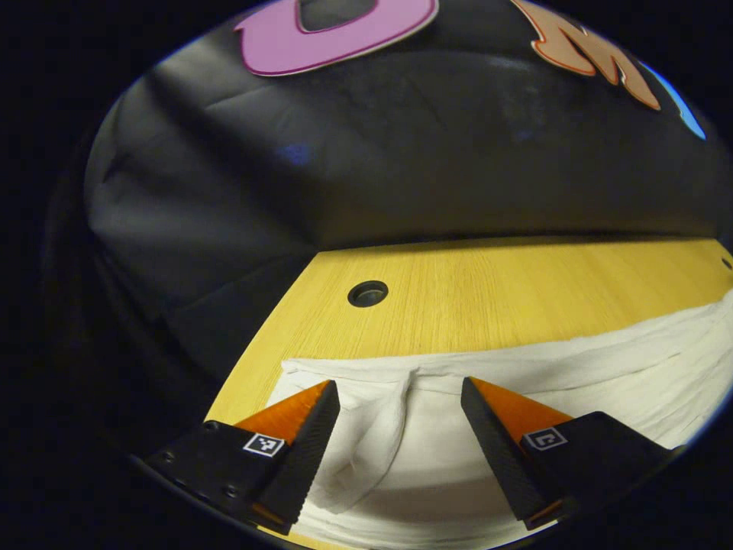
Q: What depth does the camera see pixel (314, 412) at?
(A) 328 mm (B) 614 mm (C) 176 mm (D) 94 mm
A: D
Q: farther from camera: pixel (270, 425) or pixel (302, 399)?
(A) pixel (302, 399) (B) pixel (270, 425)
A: A
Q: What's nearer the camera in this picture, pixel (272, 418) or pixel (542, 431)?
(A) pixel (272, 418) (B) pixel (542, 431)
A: B
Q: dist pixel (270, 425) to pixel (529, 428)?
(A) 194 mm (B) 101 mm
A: B
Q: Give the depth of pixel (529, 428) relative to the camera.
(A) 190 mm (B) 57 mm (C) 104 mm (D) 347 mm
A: B
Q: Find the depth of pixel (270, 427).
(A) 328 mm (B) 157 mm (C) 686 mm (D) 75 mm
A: D
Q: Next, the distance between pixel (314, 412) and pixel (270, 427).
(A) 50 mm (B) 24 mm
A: B
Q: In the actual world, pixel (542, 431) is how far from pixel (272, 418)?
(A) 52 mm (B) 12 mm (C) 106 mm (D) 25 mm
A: C
